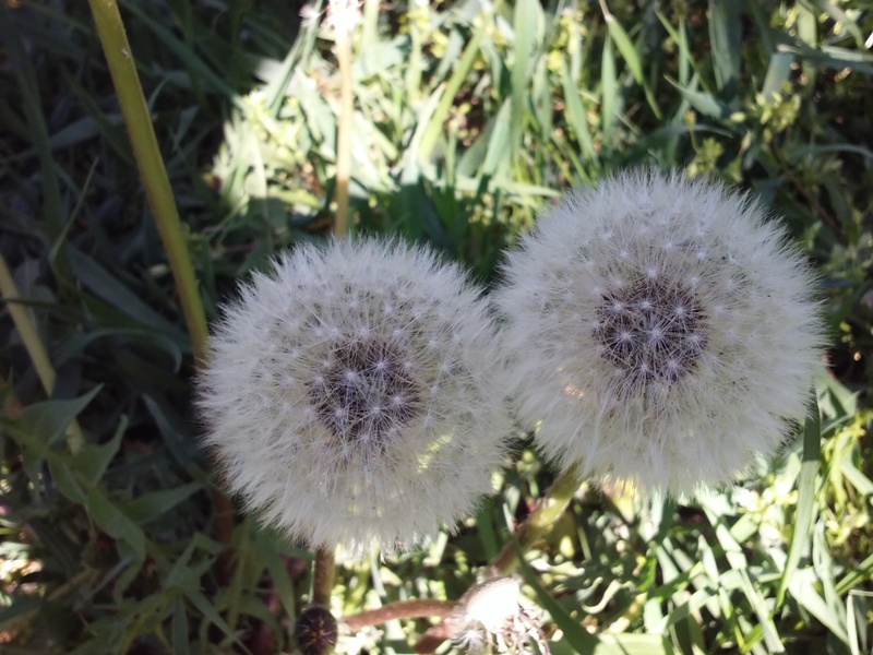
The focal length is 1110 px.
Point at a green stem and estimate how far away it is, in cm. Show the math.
Location: (537, 523)
Opposite edges: (488, 578), (577, 469)
Size in pixels = √((577 − 488)² + (578 − 469)²) = 141 px
Real size ≈ 2.5 cm
Distance = focal length × real size ÷ size in pixels = 1110 × 2.5 ÷ 141 = 19.7 cm
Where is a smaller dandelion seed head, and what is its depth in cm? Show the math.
Location: (356, 396)
Opposite edges: (332, 241), (382, 549)
Size in pixels = √((382 − 332)² + (549 − 241)²) = 312 px
Real size ≈ 5.1 cm
Distance = focal length × real size ÷ size in pixels = 1110 × 5.1 ÷ 312 = 18.1 cm
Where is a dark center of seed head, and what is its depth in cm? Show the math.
Location: (652, 330)
Opposite edges: (597, 319), (706, 340)
Size in pixels = √((706 − 597)² + (340 − 319)²) = 111 px
Real size ≈ 1.7 cm
Distance = focal length × real size ÷ size in pixels = 1110 × 1.7 ÷ 111 = 17.0 cm
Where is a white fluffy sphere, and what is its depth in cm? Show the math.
Location: (659, 331)
Opposite edges: (522, 237), (801, 418)
Size in pixels = √((801 − 522)² + (418 − 237)²) = 333 px
Real size ≈ 5.3 cm
Distance = focal length × real size ÷ size in pixels = 1110 × 5.3 ÷ 333 = 17.7 cm
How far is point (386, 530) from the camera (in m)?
0.181
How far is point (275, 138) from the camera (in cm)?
26.9
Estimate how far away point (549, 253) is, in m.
0.184
